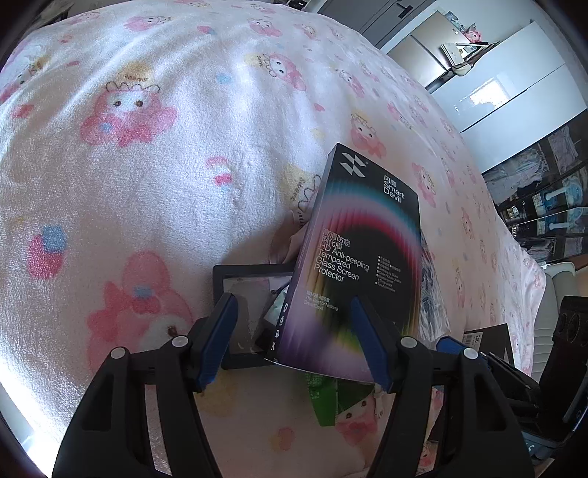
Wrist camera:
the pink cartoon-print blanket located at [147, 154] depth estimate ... 13.1 centimeters
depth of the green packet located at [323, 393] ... 12.8 centimeters
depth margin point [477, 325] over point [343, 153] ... 20.4 centimeters
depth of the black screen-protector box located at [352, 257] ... 13.7 centimeters
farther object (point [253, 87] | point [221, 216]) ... point [253, 87]
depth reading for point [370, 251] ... 14.4 centimeters
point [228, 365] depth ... 12.3 centimeters
